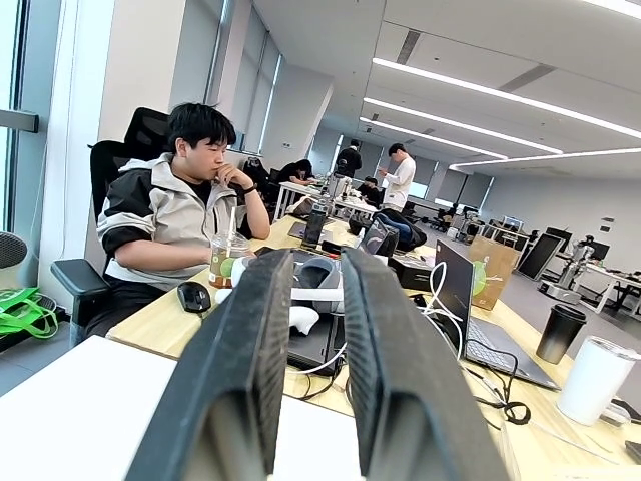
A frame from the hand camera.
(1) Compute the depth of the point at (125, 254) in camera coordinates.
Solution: 851mm from the camera.
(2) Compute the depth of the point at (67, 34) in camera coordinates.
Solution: 1077mm from the camera.
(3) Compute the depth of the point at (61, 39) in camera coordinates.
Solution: 1078mm from the camera.
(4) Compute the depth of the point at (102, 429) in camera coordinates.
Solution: 341mm from the camera.
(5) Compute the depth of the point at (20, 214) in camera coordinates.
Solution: 1262mm from the camera.
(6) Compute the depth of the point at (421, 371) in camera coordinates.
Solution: 54mm from the camera.
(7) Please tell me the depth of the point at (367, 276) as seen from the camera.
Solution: Roughly 74mm from the viewpoint.
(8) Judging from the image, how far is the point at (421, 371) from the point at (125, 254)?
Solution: That's roughly 973mm.
